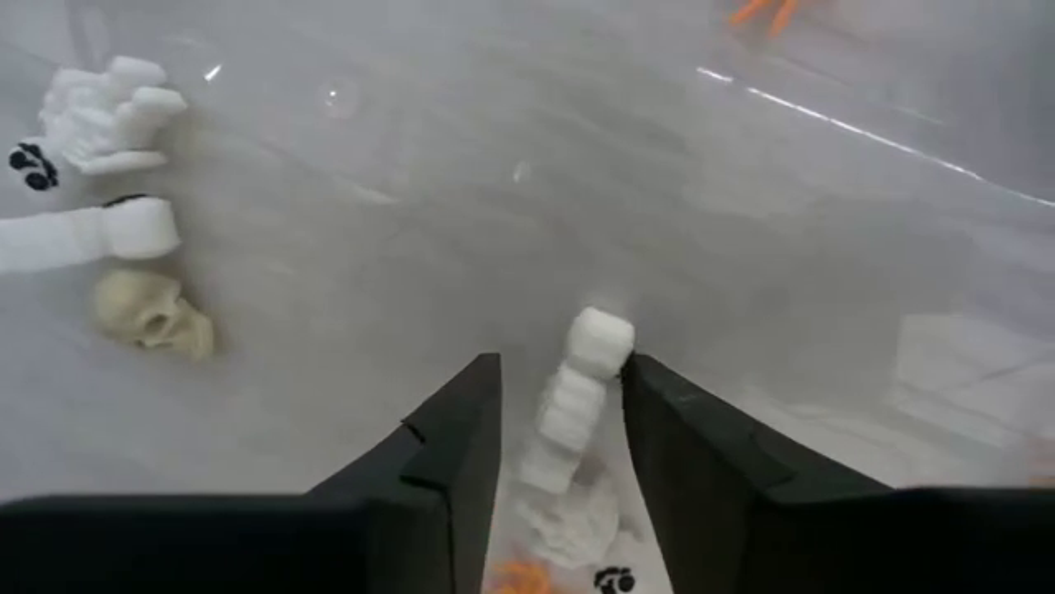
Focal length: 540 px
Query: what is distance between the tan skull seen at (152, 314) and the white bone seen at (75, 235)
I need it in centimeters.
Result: 2.0
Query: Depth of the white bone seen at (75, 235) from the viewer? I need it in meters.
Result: 0.101
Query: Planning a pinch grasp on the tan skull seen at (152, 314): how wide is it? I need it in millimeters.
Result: 16
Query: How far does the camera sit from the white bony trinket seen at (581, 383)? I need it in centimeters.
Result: 10.6
